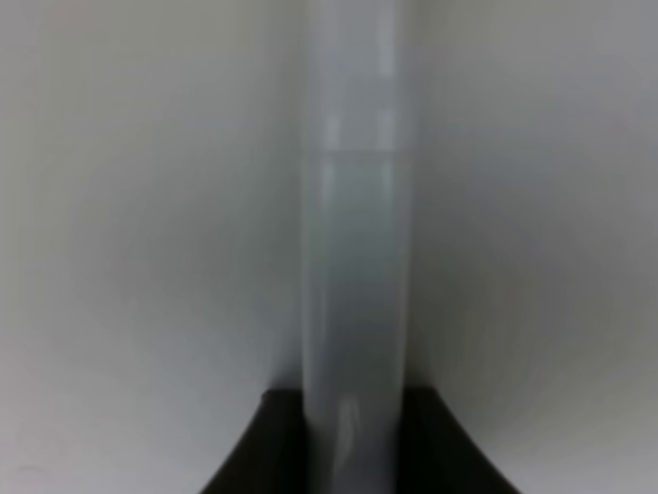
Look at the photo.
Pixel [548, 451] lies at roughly 0.14 m from the camera.
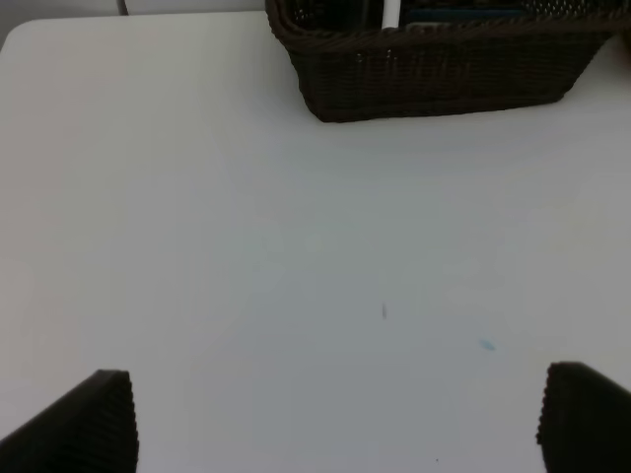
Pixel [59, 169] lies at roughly 0.50 m from the camera.
